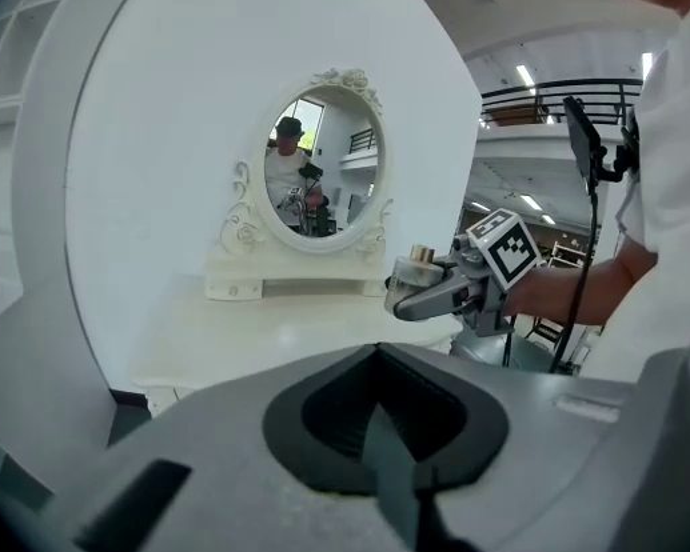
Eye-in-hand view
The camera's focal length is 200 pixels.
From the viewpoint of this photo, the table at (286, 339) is 60.1 cm away.
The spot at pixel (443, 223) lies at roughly 127.6 cm from the camera.
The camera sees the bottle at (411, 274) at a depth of 24.0 cm.
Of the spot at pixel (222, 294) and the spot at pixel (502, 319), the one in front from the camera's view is the spot at pixel (502, 319).
